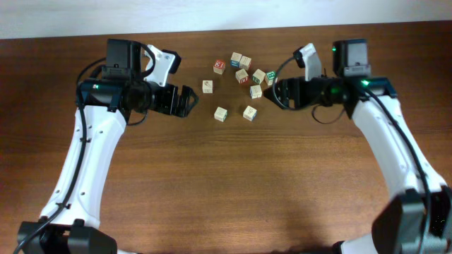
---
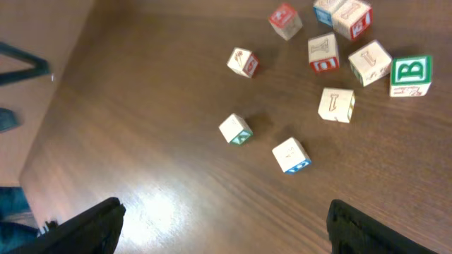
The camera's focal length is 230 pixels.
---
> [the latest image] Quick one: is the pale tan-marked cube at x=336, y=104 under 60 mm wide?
yes
